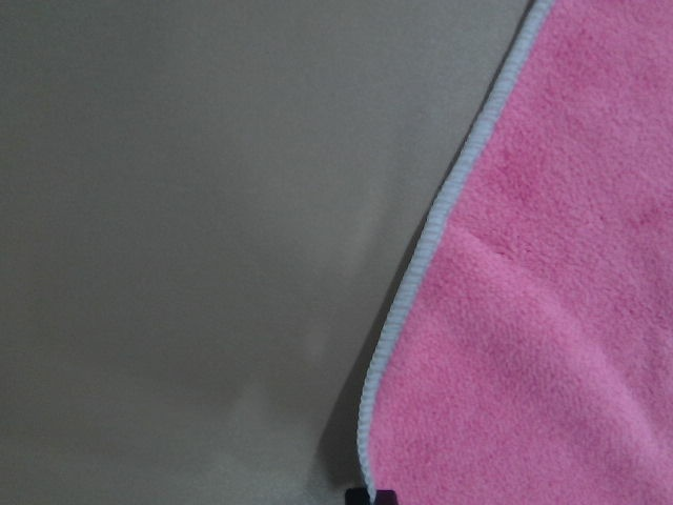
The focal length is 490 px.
The direct distance between the hem at [421, 274] and the spot at [671, 75] works out to 11.8 cm.
The camera is separated from the spot at [42, 314] by 14.6 cm.
Between the spot at [647, 273] and the spot at [469, 27], the distance is 11.0 cm.
From where the picture was taken, the hem at [421, 274] is about 16.7 cm away.
